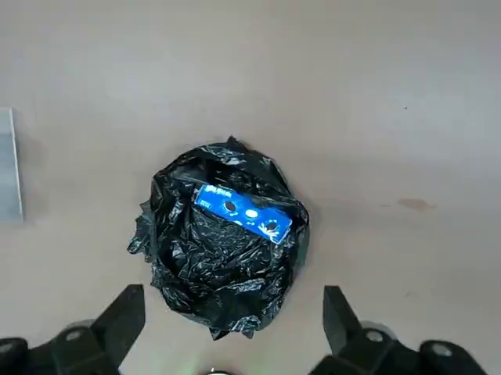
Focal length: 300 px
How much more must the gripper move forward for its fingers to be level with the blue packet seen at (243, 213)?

396mm

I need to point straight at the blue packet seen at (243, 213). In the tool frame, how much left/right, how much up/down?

left by 13mm, down by 39mm

